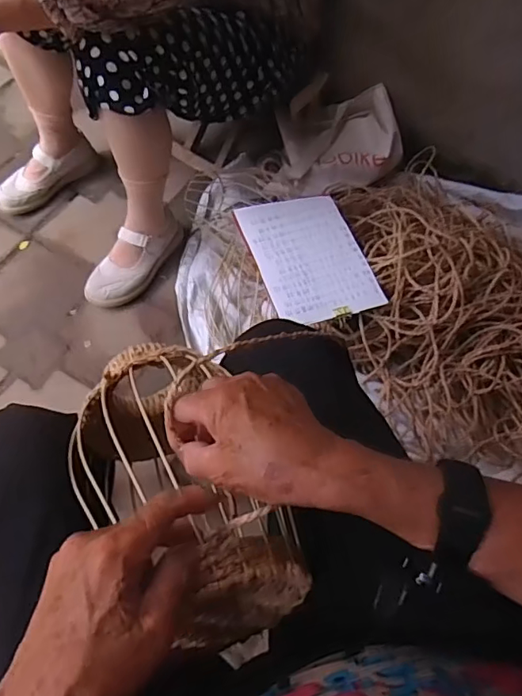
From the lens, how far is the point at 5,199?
1.147 m

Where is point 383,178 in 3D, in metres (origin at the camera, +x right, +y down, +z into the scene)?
(0.286, -0.394, 1.194)

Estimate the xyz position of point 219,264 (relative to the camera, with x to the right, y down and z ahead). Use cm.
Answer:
(-8.4, -17.2, 106.5)

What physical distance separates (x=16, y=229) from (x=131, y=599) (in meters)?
1.086

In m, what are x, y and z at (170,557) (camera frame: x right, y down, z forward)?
(-0.051, 0.118, 0.300)

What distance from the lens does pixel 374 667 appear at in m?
0.300

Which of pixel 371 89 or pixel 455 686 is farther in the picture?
pixel 371 89

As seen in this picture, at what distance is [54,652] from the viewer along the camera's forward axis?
24.7 cm

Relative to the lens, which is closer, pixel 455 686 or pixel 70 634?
pixel 70 634

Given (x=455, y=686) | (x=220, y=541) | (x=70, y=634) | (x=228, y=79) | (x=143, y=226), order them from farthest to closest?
(x=143, y=226), (x=228, y=79), (x=220, y=541), (x=455, y=686), (x=70, y=634)

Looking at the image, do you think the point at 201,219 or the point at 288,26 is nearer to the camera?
the point at 288,26

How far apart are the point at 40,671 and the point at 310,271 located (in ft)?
2.345

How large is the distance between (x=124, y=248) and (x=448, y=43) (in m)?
0.746

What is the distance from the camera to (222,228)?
44.36 inches

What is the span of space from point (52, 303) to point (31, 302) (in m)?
0.043

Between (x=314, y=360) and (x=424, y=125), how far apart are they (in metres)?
0.887

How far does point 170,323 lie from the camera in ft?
3.394

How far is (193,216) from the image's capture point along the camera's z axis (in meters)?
1.144

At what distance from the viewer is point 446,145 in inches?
45.97

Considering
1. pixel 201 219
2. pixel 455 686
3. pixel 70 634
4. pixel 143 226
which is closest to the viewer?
pixel 70 634

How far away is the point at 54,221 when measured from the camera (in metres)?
1.171

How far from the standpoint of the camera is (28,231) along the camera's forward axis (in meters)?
1.160

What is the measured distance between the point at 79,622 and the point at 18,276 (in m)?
0.986
